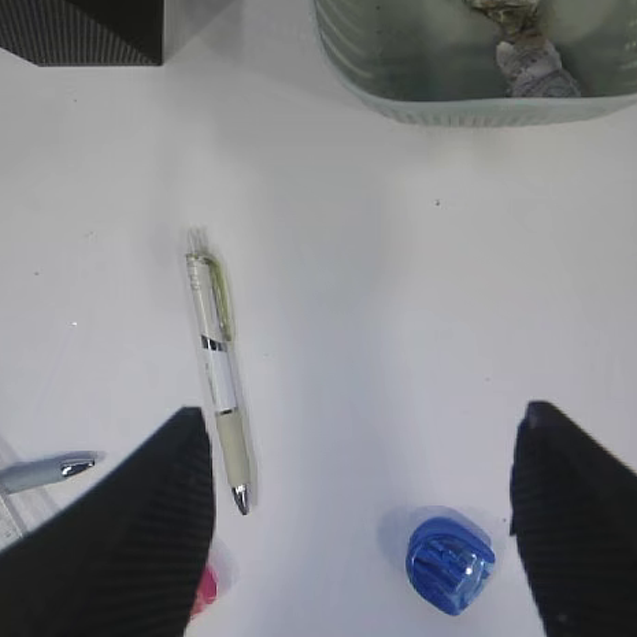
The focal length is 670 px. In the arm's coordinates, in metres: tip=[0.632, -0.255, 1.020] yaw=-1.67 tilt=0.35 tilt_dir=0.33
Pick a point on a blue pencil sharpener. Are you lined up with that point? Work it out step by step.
Blue pencil sharpener: at (451, 562)
Spot straight below the gripper: (415, 285)
Error right in the picture ≈ 0.020 m
Error up in the picture ≈ -0.133 m
Picture right, in the arm's axes = (cos(yaw), sin(yaw)) = (cos(-1.67), sin(-1.67)) = (-0.099, -0.995)
Picture up, in the arm's axes = (-sin(yaw), cos(yaw)) = (0.995, -0.099)
Move = error right · picture right + error up · picture up = 0.020 · (-0.099, -0.995) + (-0.133) · (0.995, -0.099) = (-0.134, -0.007) m
Target = tip + move = (0.632, -0.255) + (-0.134, -0.007) = (0.498, -0.262) m
Distance to move = √((-0.134)² + (-0.007)²) = 0.134 m
Lined up (within 0.02 m)? 0.134 ≥ 0.02, so no
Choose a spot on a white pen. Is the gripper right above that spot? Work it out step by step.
White pen: at (204, 273)
Spot straight below the gripper: (415, 285)
Error right in the picture ≈ -0.109 m
Error up in the picture ≈ 0.005 m
Picture right, in the arm's axes = (cos(yaw), sin(yaw)) = (cos(-1.67), sin(-1.67)) = (-0.099, -0.995)
Picture up, in the arm's axes = (-sin(yaw), cos(yaw)) = (0.995, -0.099)
Move = error right · picture right + error up · picture up = -0.109 · (-0.099, -0.995) + 0.005 · (0.995, -0.099) = (0.016, 0.108) m
Target = tip + move = (0.632, -0.255) + (0.016, 0.108) = (0.648, -0.147) m
Distance to move = √(0.016² + 0.108²) = 0.109 m
Lined up (within 0.02 m)? 0.109 ≥ 0.02, so no
